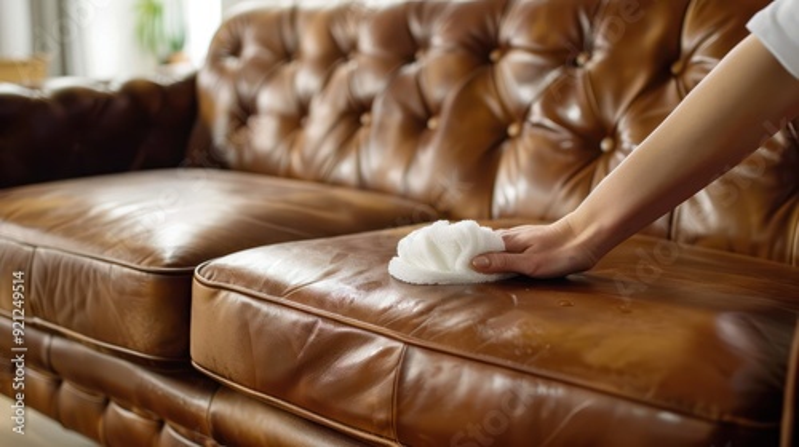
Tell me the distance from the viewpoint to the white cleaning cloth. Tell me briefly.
161 centimeters or so.
